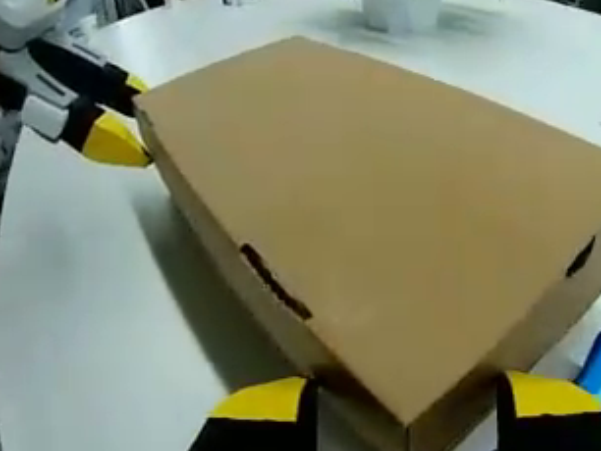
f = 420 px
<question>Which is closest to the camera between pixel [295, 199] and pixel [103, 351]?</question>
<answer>pixel [295, 199]</answer>
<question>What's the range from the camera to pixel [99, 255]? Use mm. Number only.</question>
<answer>301</answer>
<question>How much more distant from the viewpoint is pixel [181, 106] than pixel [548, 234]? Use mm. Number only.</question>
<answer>132</answer>
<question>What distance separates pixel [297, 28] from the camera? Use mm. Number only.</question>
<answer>716</answer>
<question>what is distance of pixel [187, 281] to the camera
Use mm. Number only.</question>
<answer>264</answer>
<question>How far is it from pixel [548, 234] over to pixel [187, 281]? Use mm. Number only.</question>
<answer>216</answer>
